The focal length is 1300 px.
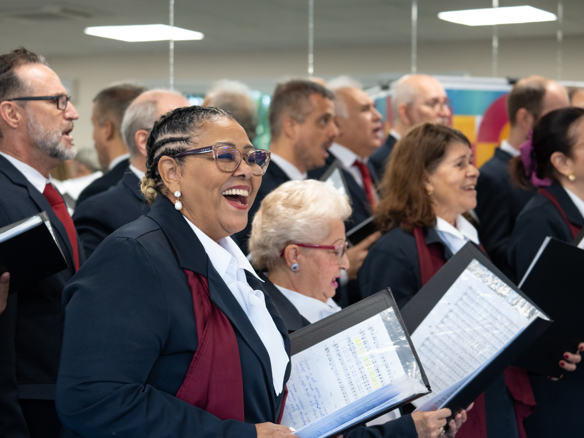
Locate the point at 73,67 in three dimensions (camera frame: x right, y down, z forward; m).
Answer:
(-1.10, -0.76, 6.56)

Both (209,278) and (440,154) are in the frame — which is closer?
(209,278)

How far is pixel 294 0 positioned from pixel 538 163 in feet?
13.6

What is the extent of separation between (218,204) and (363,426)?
1.10 m

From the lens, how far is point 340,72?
1127cm

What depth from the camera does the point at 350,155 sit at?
9157 millimetres

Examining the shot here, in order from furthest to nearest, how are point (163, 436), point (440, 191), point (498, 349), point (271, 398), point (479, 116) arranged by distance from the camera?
point (479, 116), point (440, 191), point (498, 349), point (271, 398), point (163, 436)

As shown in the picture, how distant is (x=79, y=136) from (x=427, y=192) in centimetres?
213

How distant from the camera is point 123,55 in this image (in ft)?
23.5

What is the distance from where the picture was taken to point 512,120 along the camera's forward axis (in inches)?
372

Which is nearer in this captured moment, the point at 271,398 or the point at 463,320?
the point at 271,398

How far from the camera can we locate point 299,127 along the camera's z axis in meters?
7.73

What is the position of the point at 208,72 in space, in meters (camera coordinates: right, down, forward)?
(-0.56, -0.99, 8.84)

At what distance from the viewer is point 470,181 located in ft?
18.8

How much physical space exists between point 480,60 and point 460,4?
1027 mm

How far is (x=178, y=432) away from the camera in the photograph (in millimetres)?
2578

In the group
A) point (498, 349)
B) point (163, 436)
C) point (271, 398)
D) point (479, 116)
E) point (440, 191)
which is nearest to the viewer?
point (163, 436)

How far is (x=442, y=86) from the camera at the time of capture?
33.7 feet

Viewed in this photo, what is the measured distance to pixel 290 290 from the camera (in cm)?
463

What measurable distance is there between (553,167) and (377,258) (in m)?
1.78

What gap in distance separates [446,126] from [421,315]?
1.82 meters

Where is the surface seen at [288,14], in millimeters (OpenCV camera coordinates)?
(-27, -1628, 10383)

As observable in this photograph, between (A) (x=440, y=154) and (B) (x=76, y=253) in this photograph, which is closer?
(B) (x=76, y=253)
